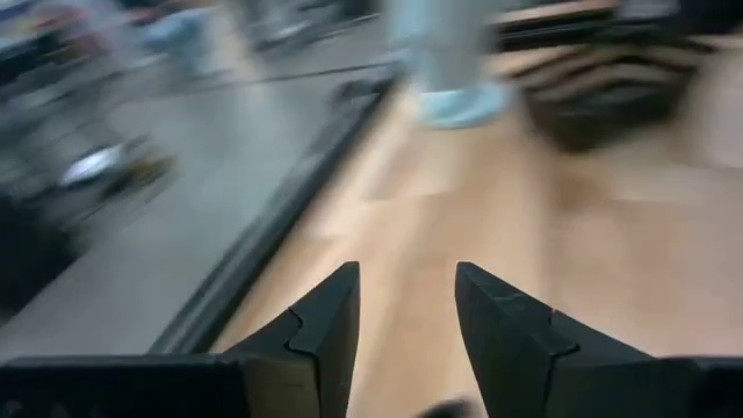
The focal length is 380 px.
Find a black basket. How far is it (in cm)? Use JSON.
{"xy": [633, 58], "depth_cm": 38.8}
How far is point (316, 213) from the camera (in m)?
0.40
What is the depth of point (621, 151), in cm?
33.0
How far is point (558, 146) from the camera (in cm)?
35.7
